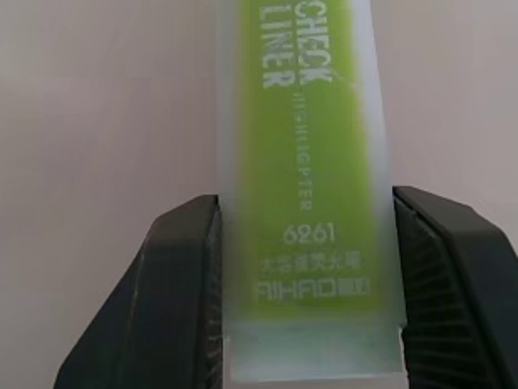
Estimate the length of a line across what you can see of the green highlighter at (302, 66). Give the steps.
Physical size ≈ 2.2 cm
Endpoints: (224, 69), (376, 64)
Size in the image = sqrt((376 - 224)^2 + (69 - 64)^2) = 152 px
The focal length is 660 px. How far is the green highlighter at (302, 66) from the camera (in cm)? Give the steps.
Distance = focal length * physical size / size in the image = 660 * 2.2 / 152 = 9.6 cm
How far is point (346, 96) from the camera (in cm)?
9.0
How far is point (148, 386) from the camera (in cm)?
6.1
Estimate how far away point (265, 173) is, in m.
0.089
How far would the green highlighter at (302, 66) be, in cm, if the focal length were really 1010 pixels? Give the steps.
Distance = focal length * physical size / size in the image = 1010 * 2.2 / 152 = 14.6 cm
